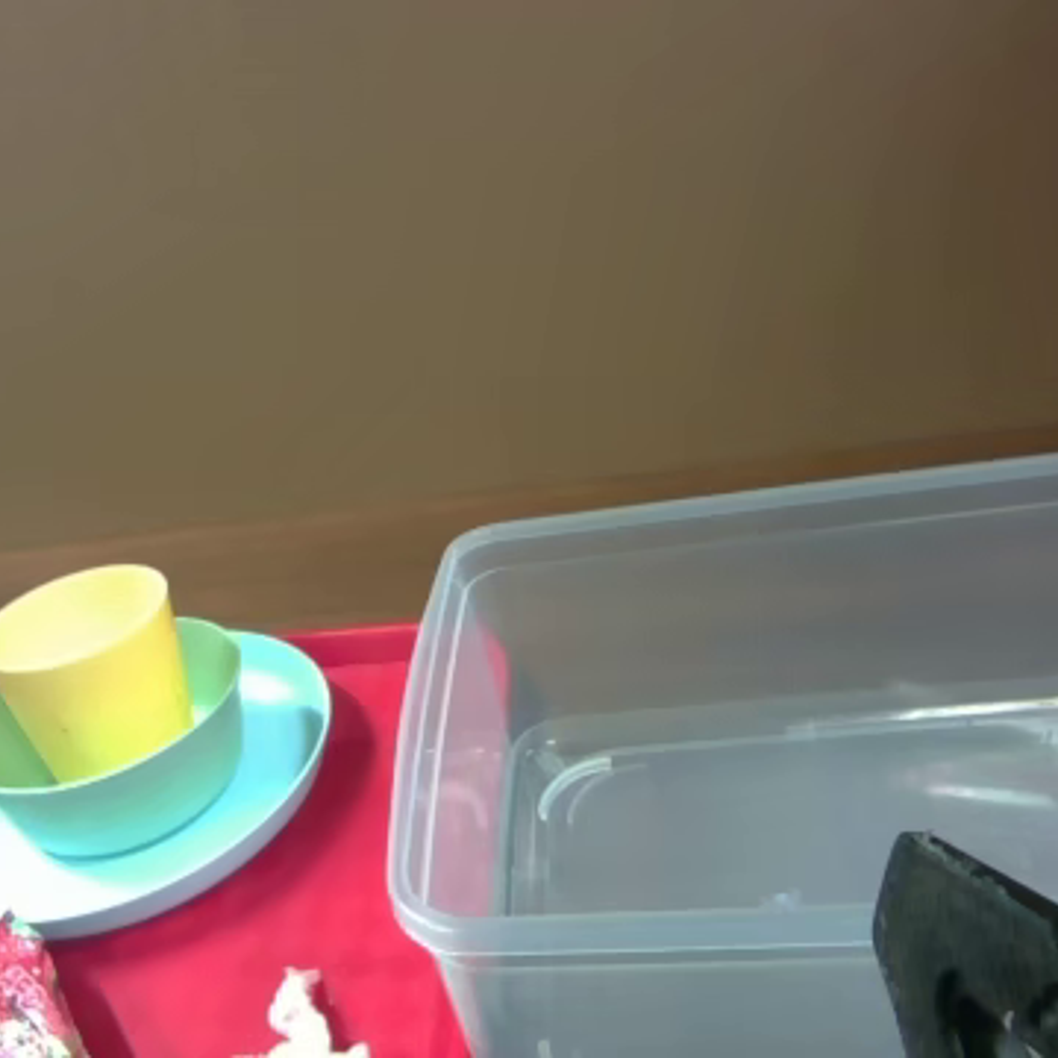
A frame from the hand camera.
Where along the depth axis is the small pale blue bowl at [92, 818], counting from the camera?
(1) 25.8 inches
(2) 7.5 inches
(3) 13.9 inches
(3)

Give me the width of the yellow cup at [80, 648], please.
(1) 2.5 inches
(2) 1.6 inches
(1)

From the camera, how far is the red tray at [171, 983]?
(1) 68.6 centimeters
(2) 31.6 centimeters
(2)

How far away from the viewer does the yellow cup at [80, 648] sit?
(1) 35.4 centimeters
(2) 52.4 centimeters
(1)

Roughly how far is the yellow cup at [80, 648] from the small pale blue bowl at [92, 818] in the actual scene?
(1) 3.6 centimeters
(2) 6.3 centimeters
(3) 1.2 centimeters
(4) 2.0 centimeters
(2)

